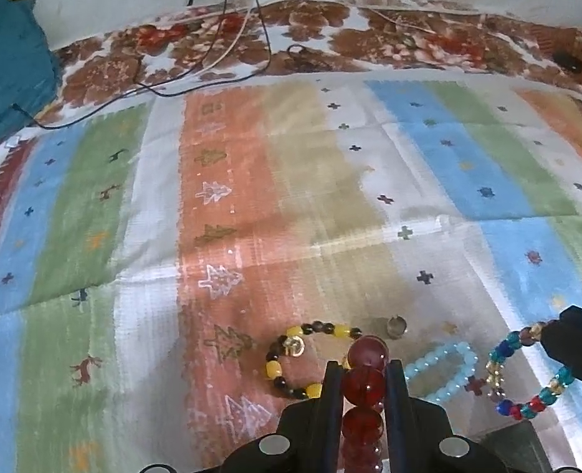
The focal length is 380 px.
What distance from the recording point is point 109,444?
244 mm

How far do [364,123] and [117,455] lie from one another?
516 mm

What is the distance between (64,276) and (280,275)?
9.44 inches

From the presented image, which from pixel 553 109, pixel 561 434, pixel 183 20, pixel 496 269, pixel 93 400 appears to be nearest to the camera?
pixel 561 434

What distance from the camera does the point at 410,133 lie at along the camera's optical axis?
0.532m

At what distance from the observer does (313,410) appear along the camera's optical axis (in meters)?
0.089

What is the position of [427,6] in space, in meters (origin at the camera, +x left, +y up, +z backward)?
(-0.331, 0.637, -0.858)

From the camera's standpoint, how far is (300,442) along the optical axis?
77mm

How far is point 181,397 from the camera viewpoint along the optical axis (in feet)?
0.897

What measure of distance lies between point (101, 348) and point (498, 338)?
0.360m

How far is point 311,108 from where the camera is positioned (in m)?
0.577

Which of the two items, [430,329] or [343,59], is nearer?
[430,329]

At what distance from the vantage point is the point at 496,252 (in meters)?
0.366

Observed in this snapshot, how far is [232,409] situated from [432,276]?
0.222m

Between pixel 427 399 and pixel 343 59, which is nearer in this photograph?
pixel 427 399

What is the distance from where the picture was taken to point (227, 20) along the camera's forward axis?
32.12 inches

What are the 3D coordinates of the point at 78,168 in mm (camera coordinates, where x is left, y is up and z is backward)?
(317, 106, -500)

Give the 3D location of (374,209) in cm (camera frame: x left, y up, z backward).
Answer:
(-9.1, 3.0, -41.3)

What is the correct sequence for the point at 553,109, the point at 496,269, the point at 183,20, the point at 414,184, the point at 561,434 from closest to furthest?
the point at 561,434 → the point at 496,269 → the point at 414,184 → the point at 553,109 → the point at 183,20

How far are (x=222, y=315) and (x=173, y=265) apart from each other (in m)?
0.079

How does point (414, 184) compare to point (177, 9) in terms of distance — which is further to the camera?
point (177, 9)

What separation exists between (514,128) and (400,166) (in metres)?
0.282

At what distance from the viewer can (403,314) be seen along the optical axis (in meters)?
0.326
